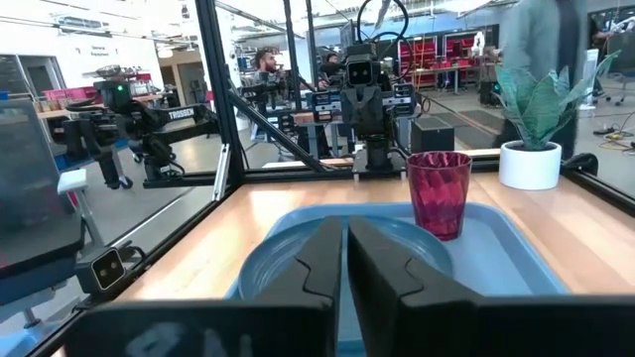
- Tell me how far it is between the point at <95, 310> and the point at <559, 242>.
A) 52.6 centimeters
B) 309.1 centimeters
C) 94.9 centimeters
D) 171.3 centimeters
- A) 52.6 centimeters
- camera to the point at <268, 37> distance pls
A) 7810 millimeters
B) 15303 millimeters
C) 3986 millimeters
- C) 3986 millimeters
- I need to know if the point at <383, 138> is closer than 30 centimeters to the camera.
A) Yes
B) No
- B) No
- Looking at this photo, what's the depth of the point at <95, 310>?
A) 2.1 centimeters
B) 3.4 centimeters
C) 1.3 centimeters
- B) 3.4 centimeters
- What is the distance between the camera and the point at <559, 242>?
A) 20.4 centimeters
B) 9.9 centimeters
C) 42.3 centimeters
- C) 42.3 centimeters
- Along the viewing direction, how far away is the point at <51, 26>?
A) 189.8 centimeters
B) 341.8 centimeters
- B) 341.8 centimeters
